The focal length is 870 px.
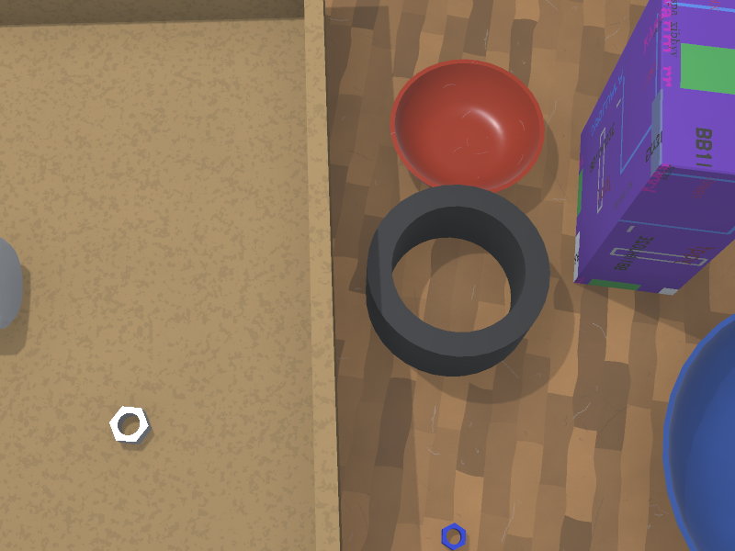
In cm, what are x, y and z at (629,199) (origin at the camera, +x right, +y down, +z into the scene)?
(13.0, -3.8, 43.0)

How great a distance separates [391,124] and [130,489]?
0.877 feet

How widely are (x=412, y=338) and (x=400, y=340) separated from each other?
1.2cm

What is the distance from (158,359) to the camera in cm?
51.5

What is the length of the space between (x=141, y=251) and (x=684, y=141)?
0.323 metres

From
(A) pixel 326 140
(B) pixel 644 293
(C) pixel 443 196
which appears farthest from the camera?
(B) pixel 644 293

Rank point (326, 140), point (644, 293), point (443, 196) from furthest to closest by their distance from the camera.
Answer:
1. point (644, 293)
2. point (443, 196)
3. point (326, 140)

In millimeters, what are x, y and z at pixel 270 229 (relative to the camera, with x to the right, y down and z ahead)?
(-61, -29, 544)

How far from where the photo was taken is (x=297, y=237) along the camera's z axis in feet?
1.780

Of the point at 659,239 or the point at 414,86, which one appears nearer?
the point at 659,239

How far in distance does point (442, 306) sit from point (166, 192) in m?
0.189

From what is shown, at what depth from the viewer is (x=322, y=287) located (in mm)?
408

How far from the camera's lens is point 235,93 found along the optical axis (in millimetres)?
577

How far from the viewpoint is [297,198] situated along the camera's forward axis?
551mm

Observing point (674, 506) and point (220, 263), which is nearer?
point (674, 506)

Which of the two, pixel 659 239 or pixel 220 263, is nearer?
pixel 659 239

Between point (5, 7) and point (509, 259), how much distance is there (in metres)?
0.371

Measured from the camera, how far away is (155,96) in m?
0.575

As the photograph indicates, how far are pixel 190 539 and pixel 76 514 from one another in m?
0.066

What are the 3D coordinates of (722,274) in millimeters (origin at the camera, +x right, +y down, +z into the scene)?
(223, -1, 542)

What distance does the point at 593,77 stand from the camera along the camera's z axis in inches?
23.19

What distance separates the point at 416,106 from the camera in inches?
22.15

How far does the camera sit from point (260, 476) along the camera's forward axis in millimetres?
493
